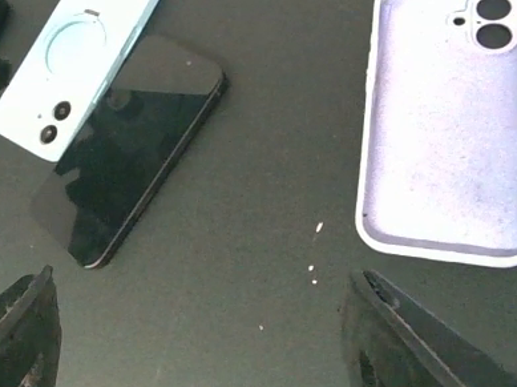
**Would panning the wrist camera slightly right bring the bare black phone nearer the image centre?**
no

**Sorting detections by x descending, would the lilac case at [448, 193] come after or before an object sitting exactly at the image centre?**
before

